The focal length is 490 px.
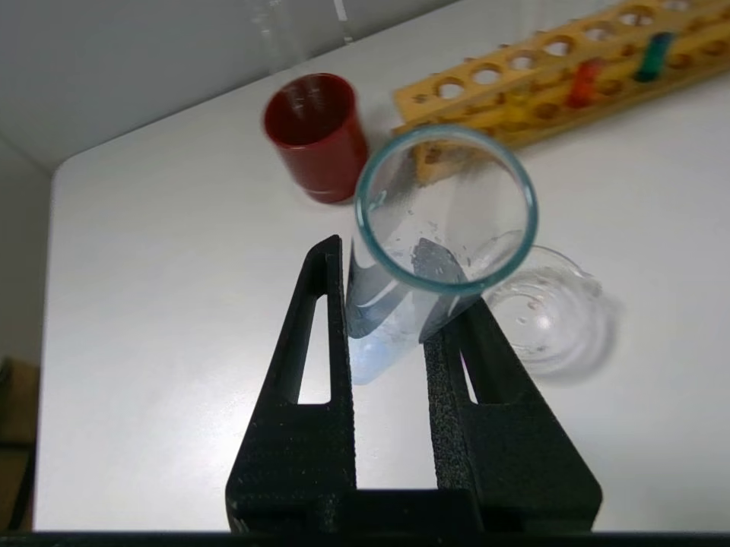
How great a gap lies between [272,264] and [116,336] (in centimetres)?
16.8

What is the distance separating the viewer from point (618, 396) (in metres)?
0.348

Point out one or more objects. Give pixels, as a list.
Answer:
- clear glass container [550, 311]
- tube [388, 326]

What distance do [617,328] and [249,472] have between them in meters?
0.358

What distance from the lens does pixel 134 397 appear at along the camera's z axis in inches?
16.81

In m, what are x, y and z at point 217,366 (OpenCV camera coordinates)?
(-0.129, 0.081, 0.423)

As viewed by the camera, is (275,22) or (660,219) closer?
(660,219)

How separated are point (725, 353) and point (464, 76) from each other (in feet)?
0.883

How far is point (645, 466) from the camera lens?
32.6 centimetres

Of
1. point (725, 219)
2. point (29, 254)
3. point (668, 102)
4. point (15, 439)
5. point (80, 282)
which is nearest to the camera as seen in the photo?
point (725, 219)

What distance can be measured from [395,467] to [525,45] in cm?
33.3

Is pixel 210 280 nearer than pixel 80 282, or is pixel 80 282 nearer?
pixel 210 280

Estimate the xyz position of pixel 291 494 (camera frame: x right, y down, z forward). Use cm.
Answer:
(-1.1, 3.1, 6.9)

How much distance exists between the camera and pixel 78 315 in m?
0.481

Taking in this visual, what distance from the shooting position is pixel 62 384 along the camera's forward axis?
1.475 feet

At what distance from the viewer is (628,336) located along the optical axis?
36.4 cm

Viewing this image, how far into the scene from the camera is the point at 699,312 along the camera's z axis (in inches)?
14.22

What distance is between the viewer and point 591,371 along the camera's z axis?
358 millimetres
